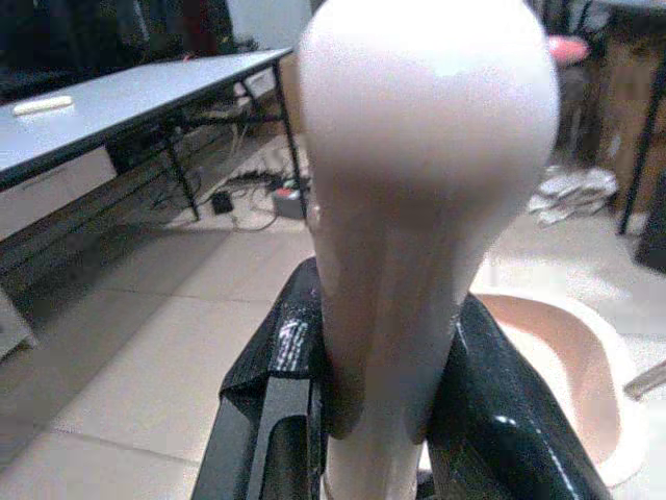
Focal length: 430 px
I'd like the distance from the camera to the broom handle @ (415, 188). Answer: Roughly 5.9 centimetres.
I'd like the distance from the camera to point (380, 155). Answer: Roughly 5.7 centimetres.
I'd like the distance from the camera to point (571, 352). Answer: Roughly 47.5 centimetres.
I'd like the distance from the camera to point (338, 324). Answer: Roughly 6.0 centimetres.
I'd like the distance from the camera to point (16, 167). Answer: Roughly 58.7 centimetres.
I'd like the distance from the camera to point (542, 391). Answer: Roughly 6.2 centimetres.
